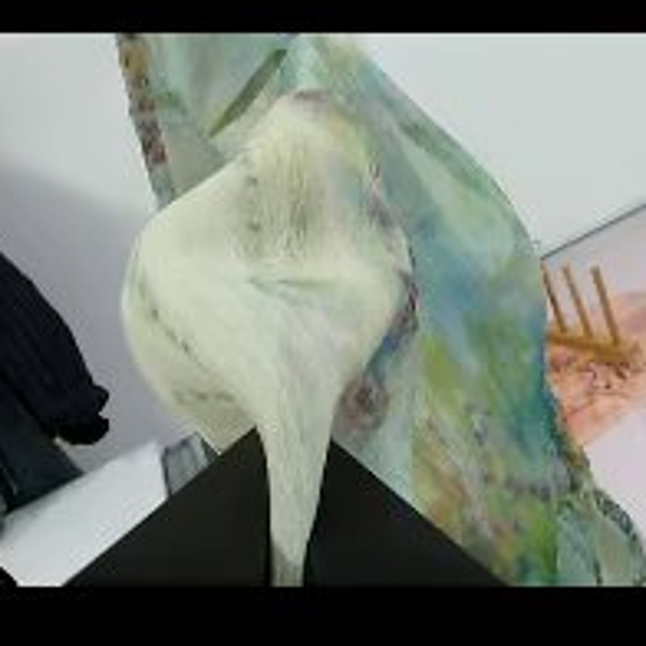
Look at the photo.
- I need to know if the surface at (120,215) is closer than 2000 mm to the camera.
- Yes
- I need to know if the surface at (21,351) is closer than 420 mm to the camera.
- No
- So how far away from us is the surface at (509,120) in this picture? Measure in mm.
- 1128 mm
